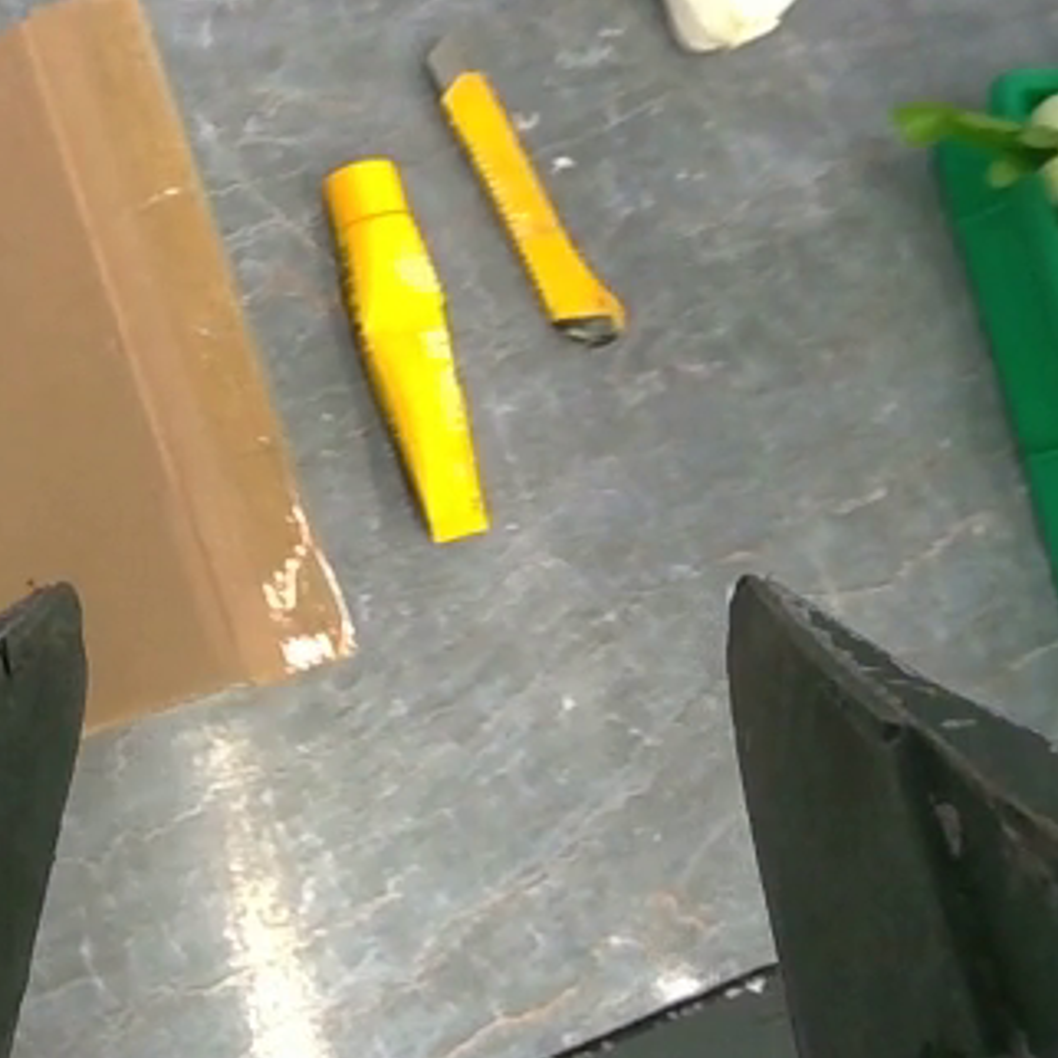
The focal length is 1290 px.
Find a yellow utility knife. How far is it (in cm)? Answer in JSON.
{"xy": [579, 303], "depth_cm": 54.4}
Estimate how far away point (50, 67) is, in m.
0.35
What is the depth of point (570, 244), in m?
0.56
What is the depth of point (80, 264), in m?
0.35
